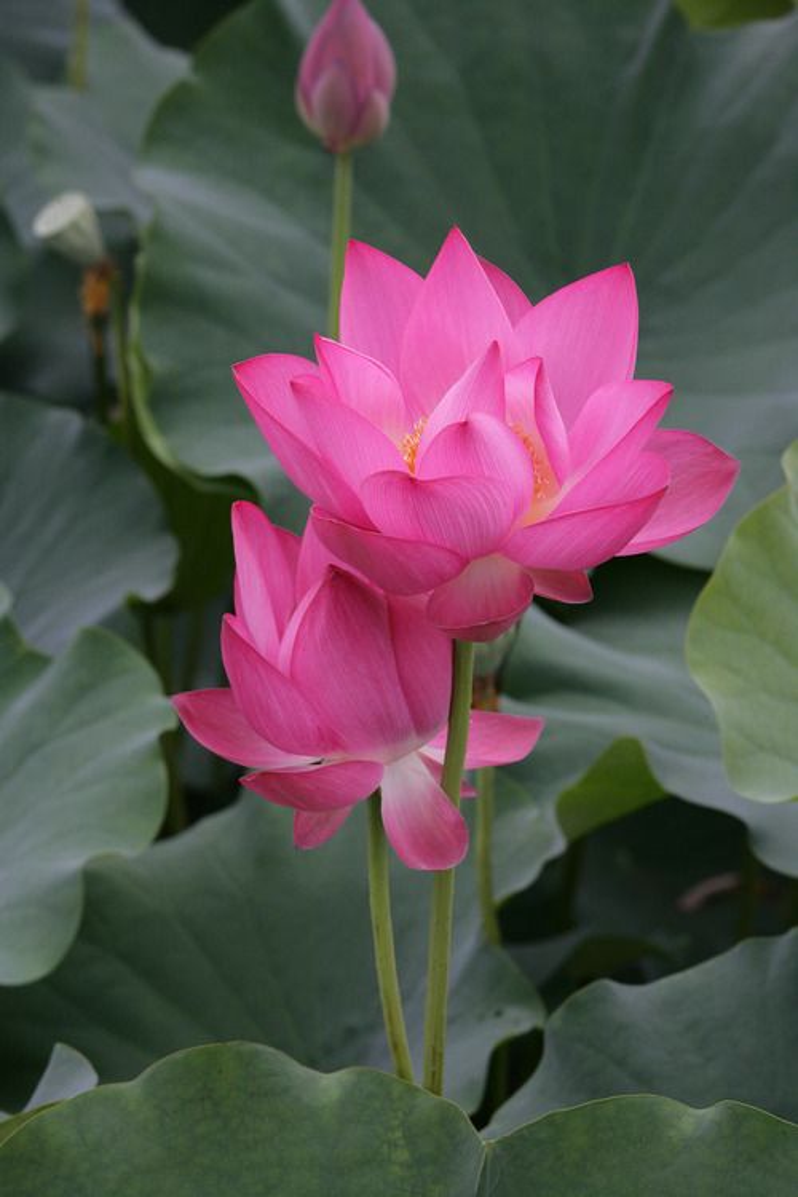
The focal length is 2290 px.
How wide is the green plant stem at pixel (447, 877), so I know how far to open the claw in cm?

0.8

